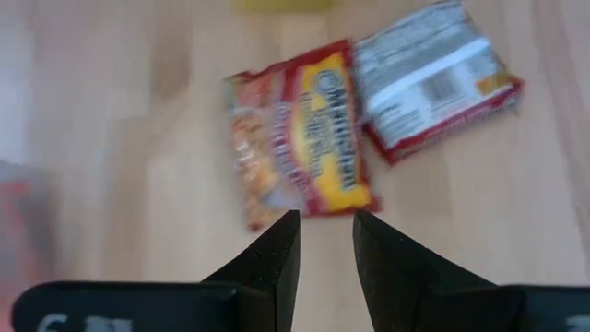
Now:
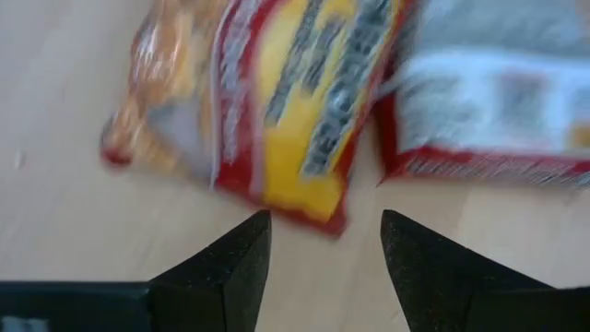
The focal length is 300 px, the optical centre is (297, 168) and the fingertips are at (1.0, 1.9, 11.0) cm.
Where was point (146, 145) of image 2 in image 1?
[267, 214]
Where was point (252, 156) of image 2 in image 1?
[317, 196]
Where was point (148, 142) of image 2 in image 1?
[267, 213]
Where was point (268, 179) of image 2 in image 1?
[328, 201]
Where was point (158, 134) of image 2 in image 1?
[270, 207]
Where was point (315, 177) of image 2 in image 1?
[350, 188]
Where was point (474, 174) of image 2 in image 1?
[439, 137]
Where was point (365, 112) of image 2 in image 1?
[359, 139]
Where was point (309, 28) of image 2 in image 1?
[311, 122]
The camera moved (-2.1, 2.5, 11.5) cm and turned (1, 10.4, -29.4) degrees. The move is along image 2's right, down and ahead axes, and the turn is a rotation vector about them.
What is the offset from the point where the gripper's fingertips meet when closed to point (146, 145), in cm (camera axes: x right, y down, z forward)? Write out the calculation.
Same point in image 1: (267, 214)
Lens distortion: small
With the camera's turn undone = (267, 214) rotated by (-1, -10.4, 29.4) degrees = (191, 185)
Disparity in x = 191 - 146 = 45 px
Pixels from centre = 191 - 297 = -106 px
Depth = (focal length * move right - pixels from centre * move ahead) / disparity = (300 * (-2.1) - (-106) * 11.5) / 45 = (-630 - (-1219)) / 45 = 589 / 45 = 13.1 cm
Right of the camera = (x - centre x) * depth / focal length = (146 - 297) * 13.1 / 300 = -6.6 cm
Down from the camera = (y - centre y) * depth / focal length = (145 - 168) * 13.1 / 300 = -1.0 cm
From the fingertips = (right, down, depth) - fingertips = (-6.6, -1.0, 13.1) - (1.0, 1.9, 11.0) = (-7.6, -2.9, 2.1) cm
Between the fingers? no
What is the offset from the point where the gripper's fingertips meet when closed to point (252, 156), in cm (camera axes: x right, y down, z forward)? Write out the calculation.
Same point in image 1: (317, 196)
Lens distortion: small
With the camera's turn undone = (317, 196) rotated by (-1, -10.4, 29.4) degrees = (247, 194)
Disparity in y = 194 - 156 = 38 px
Pixels from centre = 194 - 168 = 26 px
Depth = (focal length * move down - pixels from centre * move ahead) / disparity = (300 * 2.5 - 26 * 11.5) / 38 = (750 - 299) / 38 = 451 / 38 = 11.9 cm
Right of the camera = (x - centre x) * depth / focal length = (252 - 297) * 11.9 / 300 = -1.8 cm
Down from the camera = (y - centre y) * depth / focal length = (156 - 168) * 11.9 / 300 = -0.5 cm
From the fingertips = (right, down, depth) - fingertips = (-1.8, -0.5, 11.9) - (1.0, 1.9, 11.0) = (-2.8, -2.4, 0.9) cm
Between the fingers? no
